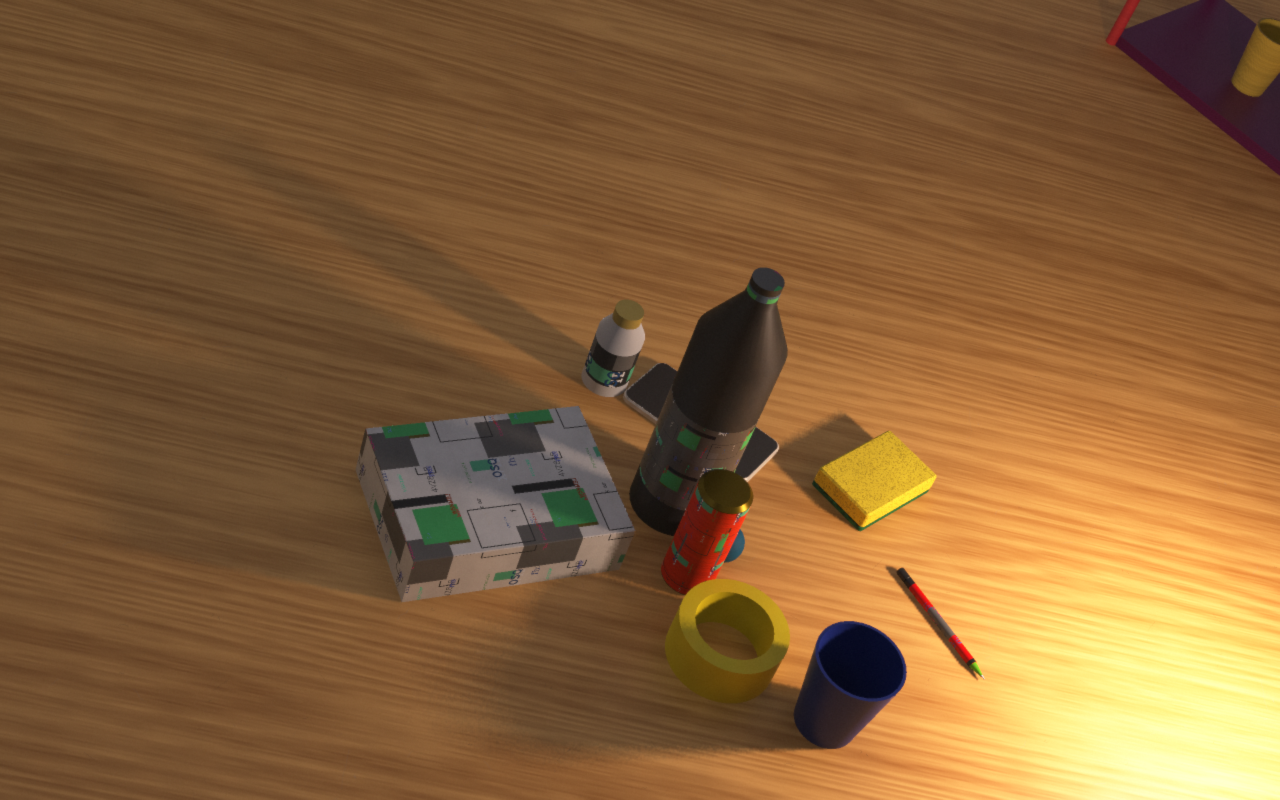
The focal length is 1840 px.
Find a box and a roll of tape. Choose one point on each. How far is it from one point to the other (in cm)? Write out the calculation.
Box: pixel (492, 502), depth ≈ 169.5 cm
Roll of tape: pixel (714, 666), depth ≈ 165.3 cm
Offset across the image ≈ 24.9 cm
Depth offset = 169.5 − 165.3 = 4.2 cm
Distance = √(offset across the image² + depth offset²) = √(24.9² + 4.2²) = 25.3 cm
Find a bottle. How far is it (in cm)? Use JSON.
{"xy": [615, 350], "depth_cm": 186.7}
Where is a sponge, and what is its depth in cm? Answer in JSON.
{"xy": [874, 480], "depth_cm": 189.7}
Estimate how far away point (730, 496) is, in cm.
167.9
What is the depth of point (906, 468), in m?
1.922
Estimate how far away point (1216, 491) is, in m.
2.070
